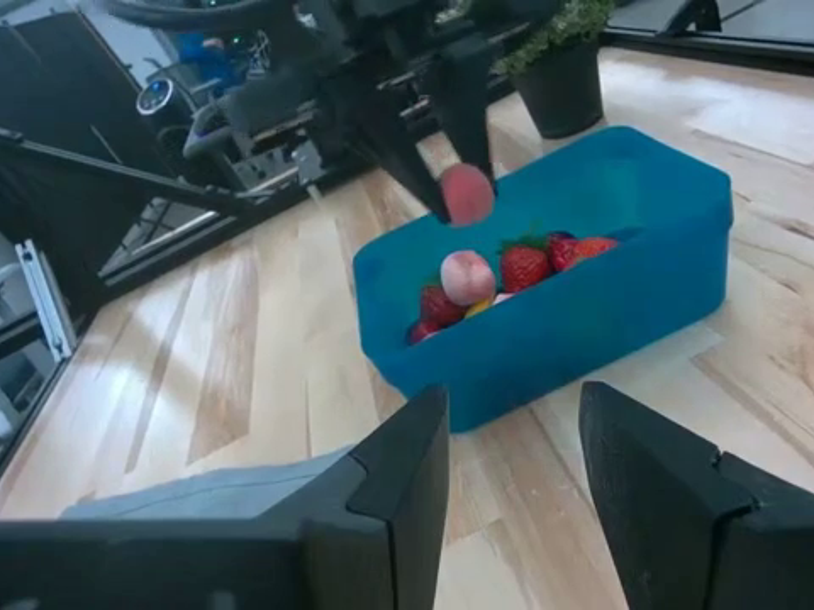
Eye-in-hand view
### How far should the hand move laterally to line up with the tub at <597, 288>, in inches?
right by 2.0 inches

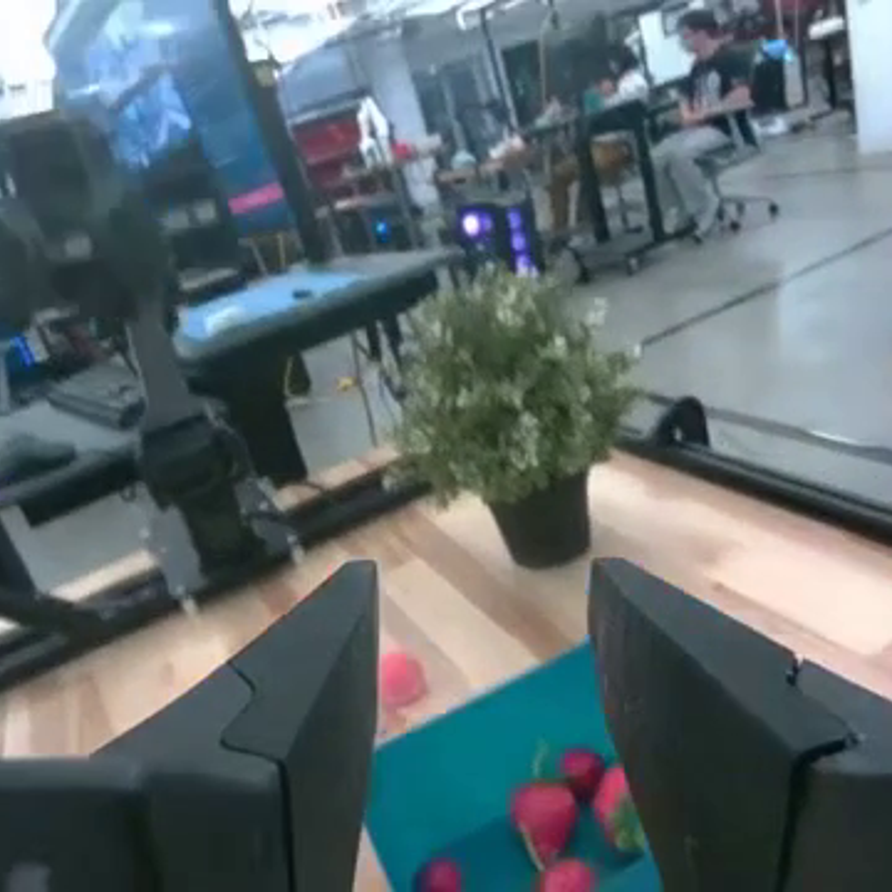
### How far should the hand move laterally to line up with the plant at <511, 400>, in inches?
right by 2.2 inches

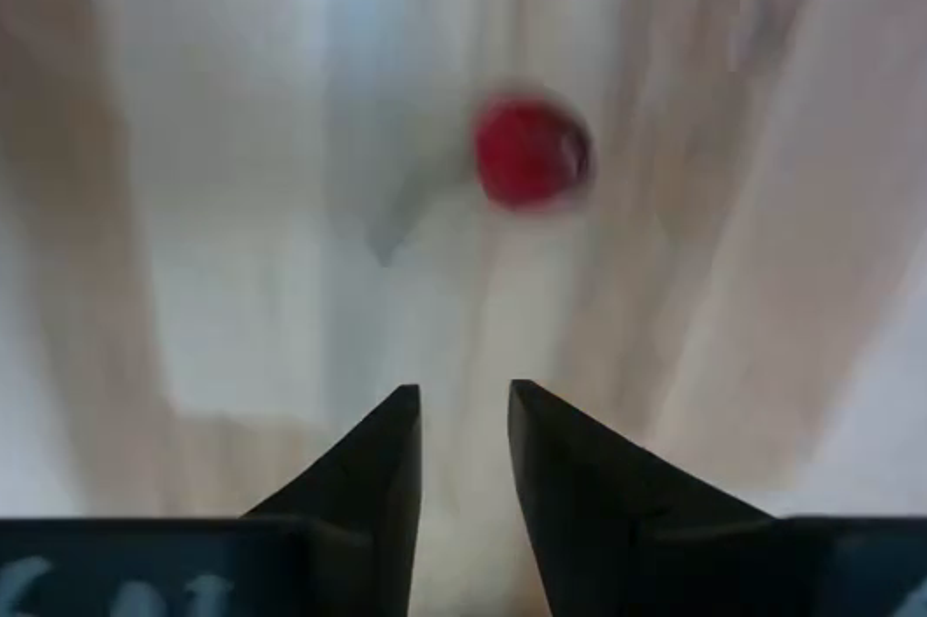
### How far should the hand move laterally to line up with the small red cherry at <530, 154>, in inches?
right by 0.6 inches

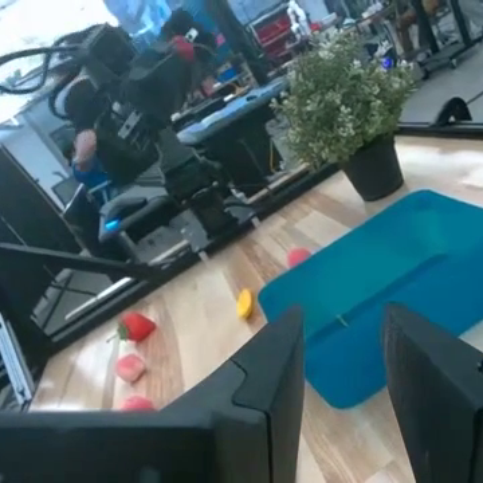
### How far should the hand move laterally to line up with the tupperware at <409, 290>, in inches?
right by 2.5 inches

